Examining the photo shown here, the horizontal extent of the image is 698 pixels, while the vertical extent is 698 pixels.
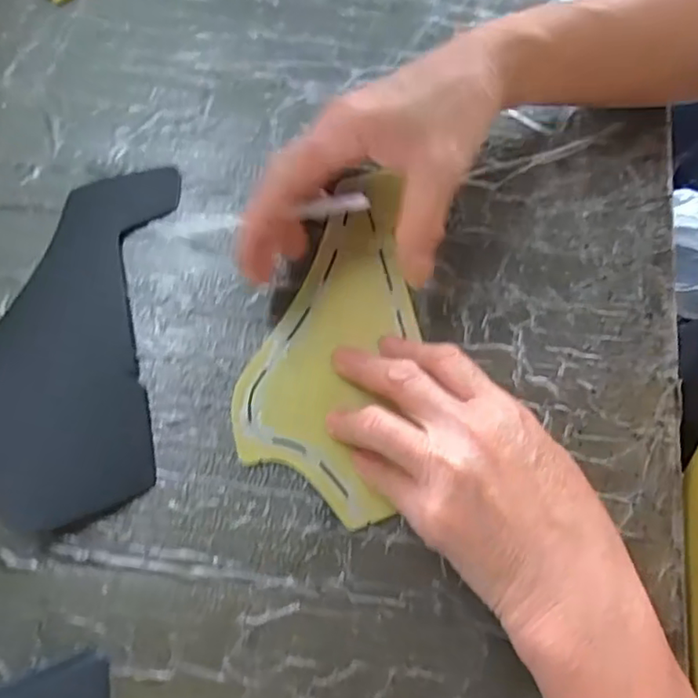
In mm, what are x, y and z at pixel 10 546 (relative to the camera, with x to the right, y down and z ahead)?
(-160, 93, 289)

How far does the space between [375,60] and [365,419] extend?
230mm

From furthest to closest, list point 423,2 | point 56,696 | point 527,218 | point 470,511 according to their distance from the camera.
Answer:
point 423,2 > point 527,218 > point 56,696 > point 470,511

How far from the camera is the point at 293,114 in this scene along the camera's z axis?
0.353 m

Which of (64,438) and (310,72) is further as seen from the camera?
(310,72)

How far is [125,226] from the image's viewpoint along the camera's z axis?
0.331m

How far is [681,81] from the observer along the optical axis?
0.304 m

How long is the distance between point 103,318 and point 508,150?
9.53 inches

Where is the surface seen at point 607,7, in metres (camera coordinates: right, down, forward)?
(0.122, -0.162, 0.277)

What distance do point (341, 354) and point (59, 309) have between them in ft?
0.493

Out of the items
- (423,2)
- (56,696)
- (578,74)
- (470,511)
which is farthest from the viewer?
(423,2)

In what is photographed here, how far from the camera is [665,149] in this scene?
0.333 meters

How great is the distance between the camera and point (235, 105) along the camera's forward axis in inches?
13.92

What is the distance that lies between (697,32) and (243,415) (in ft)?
0.962

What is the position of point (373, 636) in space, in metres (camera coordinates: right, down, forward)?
(0.012, 0.133, 0.274)

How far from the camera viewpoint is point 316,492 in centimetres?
29.2

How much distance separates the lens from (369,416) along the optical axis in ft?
0.840

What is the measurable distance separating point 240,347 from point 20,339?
0.370 feet

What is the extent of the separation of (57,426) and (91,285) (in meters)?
0.075

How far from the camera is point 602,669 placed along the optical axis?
0.202 m

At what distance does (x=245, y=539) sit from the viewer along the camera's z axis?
0.289 metres

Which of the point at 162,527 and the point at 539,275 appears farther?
the point at 539,275

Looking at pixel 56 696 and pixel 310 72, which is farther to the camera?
pixel 310 72
